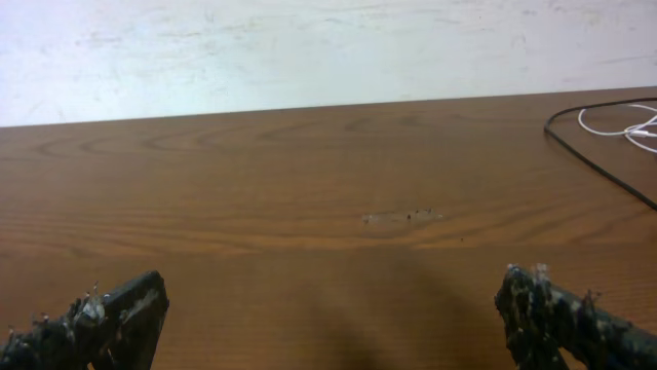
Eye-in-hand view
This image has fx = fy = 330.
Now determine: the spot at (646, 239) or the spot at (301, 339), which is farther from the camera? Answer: The spot at (646, 239).
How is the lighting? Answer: Fairly even, slightly dim indoor light
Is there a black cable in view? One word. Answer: Yes
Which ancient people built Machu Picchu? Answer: The Inca built Machu Picchu in the 15th century.
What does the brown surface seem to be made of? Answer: Wood or wood-look laminate
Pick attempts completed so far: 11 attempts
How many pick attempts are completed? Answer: 11 attempts
